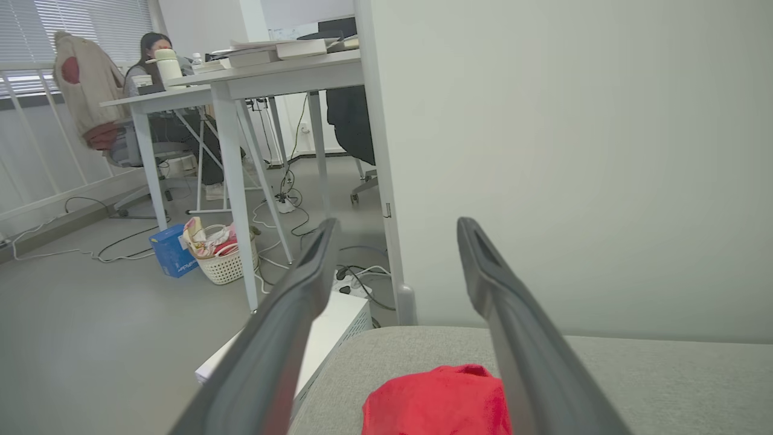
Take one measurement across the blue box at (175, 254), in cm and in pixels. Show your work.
Physical size ≈ 21.2 cm
Endpoints: (165, 230), (184, 274)
Apparent size = √((184 − 165)² + (274 − 230)²) = 48 px
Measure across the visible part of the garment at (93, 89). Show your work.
Physical size ≈ 62.7 cm
Endpoints: (69, 34), (115, 137)
Apparent size = √((115 − 69)² + (137 − 34)²) = 113 px
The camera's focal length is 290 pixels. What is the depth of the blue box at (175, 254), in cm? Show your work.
Distance from the camera = focal length × physical size ÷ apparent size = 290 × 21.2 ÷ 48 = 128.1 cm
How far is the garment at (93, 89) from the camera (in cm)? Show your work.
Distance from the camera = focal length × physical size ÷ apparent size = 290 × 62.7 ÷ 113 = 160.9 cm
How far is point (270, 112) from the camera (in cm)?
237.9
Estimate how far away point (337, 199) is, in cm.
197.8
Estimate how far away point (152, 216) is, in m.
2.023
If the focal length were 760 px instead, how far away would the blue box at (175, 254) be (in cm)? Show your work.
Distance from the camera = focal length × physical size ÷ apparent size = 760 × 21.2 ÷ 48 = 335.7 cm
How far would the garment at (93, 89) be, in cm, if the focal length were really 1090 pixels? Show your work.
Distance from the camera = focal length × physical size ÷ apparent size = 1090 × 62.7 ÷ 113 = 604.8 cm
